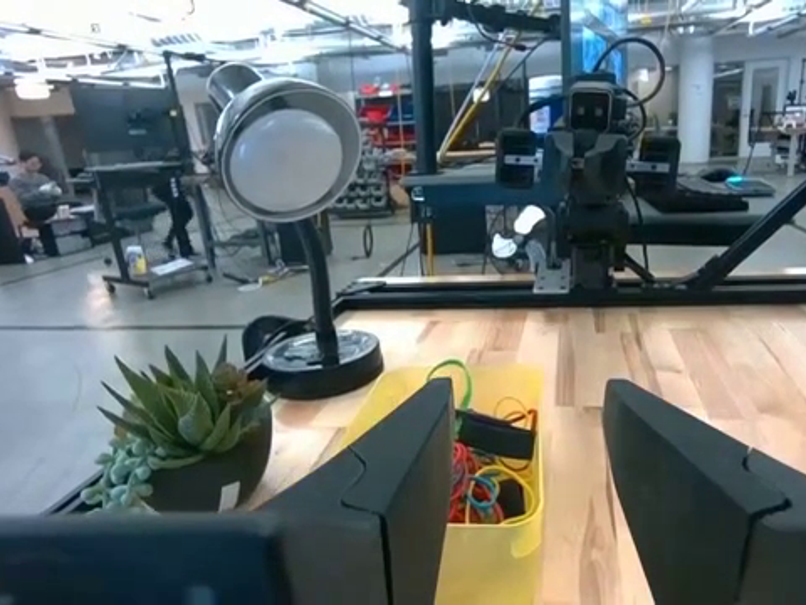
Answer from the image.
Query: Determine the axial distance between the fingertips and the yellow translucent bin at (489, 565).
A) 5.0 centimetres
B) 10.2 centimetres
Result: B)
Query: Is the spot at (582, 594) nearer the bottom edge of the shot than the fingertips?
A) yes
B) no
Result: A)
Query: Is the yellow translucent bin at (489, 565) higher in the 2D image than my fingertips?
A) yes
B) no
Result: B)
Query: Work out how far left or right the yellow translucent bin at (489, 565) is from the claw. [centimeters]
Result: left 0.7 centimetres
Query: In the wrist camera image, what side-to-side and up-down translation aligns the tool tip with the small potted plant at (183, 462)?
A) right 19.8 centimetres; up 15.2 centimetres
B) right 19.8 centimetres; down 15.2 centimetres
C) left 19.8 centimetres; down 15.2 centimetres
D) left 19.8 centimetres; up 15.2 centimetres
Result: C)
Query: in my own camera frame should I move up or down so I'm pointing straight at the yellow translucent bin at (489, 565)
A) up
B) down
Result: B)
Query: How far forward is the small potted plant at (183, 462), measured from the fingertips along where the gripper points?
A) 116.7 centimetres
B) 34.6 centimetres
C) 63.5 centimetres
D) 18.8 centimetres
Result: D)
